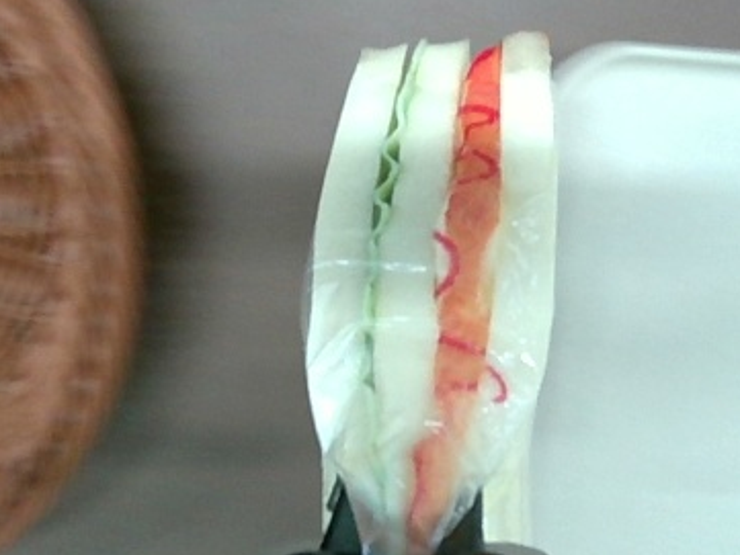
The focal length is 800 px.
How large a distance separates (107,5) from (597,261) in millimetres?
197

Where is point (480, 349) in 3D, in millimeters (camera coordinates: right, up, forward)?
(19, -12, 134)

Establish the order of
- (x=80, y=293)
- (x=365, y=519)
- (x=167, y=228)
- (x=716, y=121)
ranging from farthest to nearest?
(x=167, y=228), (x=716, y=121), (x=80, y=293), (x=365, y=519)

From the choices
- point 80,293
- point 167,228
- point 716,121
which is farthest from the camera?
point 167,228

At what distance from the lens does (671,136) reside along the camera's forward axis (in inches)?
11.11

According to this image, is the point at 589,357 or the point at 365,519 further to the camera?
the point at 589,357

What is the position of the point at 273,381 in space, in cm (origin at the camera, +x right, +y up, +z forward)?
(-3.7, -4.1, 32.0)

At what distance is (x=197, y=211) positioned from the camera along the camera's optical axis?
0.990ft

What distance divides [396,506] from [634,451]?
0.724 feet

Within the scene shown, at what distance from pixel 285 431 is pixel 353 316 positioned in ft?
0.649

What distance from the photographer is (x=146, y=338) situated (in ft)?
1.041

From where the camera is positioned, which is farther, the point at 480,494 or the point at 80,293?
the point at 80,293

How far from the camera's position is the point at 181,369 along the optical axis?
0.320m

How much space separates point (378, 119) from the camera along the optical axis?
0.153 metres

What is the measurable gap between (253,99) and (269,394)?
11.4 cm

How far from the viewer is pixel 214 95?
28.9cm

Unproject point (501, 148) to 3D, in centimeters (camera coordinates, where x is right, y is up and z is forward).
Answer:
(2.5, 2.4, 14.7)

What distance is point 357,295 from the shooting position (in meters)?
0.139

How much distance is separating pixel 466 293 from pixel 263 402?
20.0cm

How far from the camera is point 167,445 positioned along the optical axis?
33.0cm

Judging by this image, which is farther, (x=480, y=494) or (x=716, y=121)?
(x=716, y=121)

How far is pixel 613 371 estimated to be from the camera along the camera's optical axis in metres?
0.310

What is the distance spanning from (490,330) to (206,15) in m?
0.193
